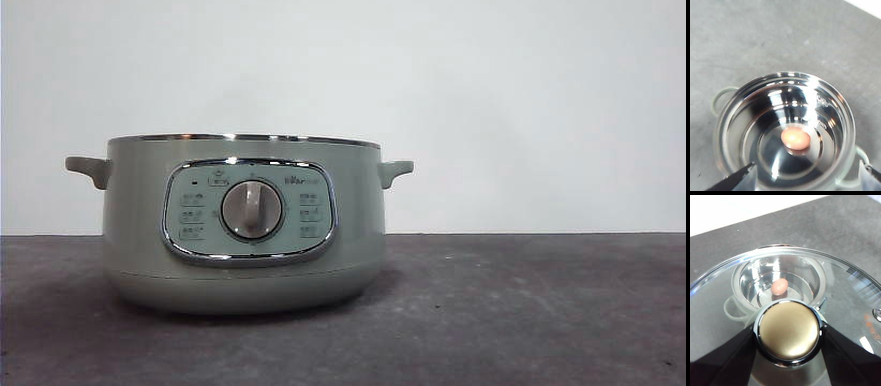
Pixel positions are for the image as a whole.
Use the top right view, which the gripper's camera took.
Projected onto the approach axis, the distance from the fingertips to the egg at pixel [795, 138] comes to 28 cm.
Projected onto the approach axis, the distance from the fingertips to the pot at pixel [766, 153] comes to 29 cm.
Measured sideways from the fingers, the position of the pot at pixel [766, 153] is 9 cm left.
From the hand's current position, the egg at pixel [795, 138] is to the left.
